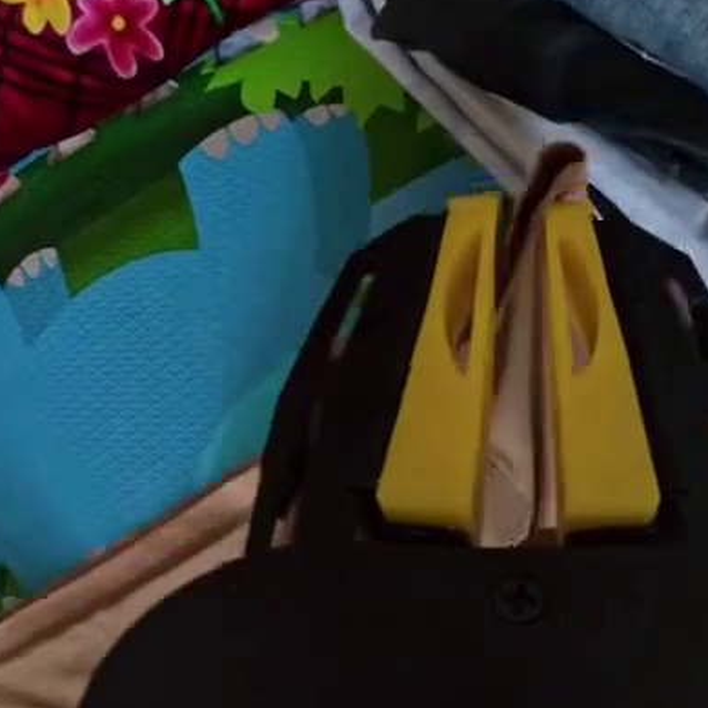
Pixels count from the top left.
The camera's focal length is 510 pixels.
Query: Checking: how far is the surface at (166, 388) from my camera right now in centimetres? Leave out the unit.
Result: 34.1
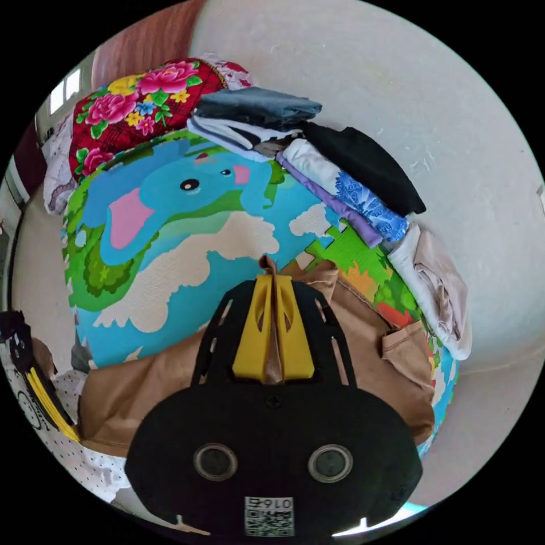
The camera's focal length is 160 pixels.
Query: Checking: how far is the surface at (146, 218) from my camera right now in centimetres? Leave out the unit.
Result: 27.3
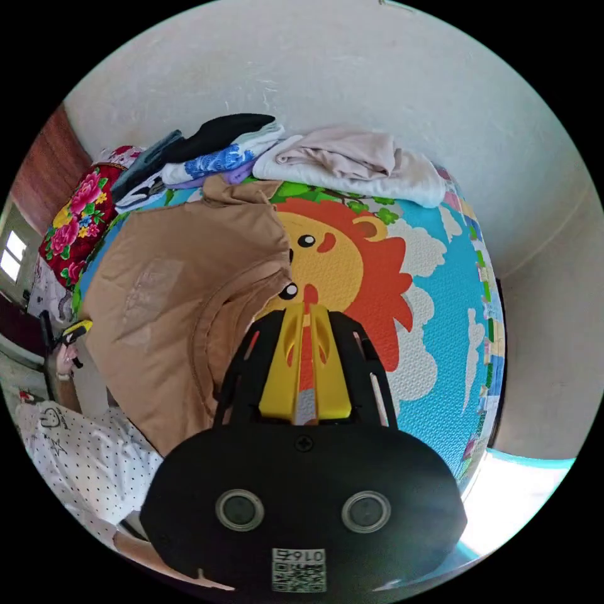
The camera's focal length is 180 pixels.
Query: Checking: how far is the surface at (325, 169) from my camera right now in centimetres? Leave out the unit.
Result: 34.5
